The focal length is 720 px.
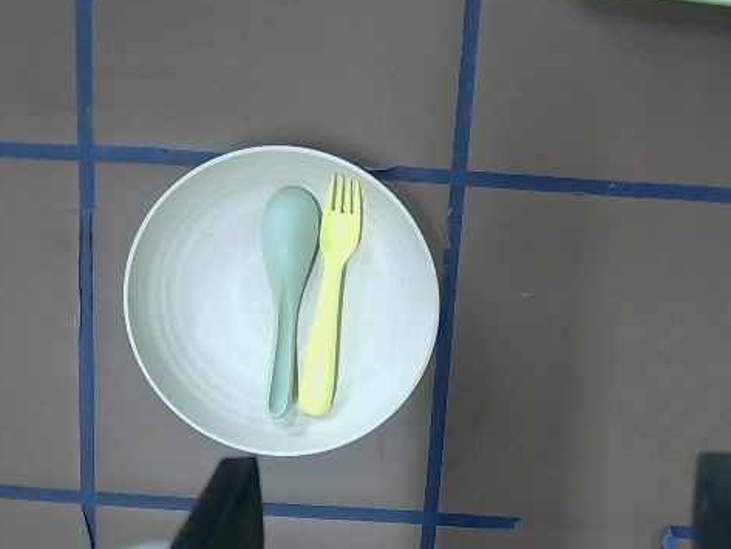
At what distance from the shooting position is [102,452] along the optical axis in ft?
1.674

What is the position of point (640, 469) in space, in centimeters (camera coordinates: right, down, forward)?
(19.1, 13.5, 48.4)

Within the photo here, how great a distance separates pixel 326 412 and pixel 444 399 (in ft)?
0.262

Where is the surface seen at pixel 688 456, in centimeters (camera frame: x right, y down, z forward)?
(22.3, 12.6, 48.1)

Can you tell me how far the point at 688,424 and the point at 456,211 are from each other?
217 millimetres

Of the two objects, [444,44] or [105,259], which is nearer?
[444,44]

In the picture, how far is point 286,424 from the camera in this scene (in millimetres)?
490

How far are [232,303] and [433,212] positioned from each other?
0.146 metres

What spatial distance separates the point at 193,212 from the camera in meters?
0.469

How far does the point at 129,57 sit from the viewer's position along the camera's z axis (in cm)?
46.9

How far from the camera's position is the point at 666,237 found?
461 mm

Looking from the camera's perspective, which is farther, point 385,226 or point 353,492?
point 353,492

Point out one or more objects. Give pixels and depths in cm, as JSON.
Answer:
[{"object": "plate", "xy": [193, 302], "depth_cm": 48.7}, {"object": "fork", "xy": [325, 311], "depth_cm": 47.2}, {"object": "grey-green spoon", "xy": [283, 288], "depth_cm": 47.4}]

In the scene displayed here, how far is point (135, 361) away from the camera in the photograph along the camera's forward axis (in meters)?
0.501

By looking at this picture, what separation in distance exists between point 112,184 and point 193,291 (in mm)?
86

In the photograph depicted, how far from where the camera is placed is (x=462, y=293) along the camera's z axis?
18.82 inches

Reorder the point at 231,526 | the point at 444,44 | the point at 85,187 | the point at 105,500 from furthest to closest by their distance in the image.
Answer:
the point at 105,500
the point at 85,187
the point at 444,44
the point at 231,526

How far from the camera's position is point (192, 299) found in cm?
48.6
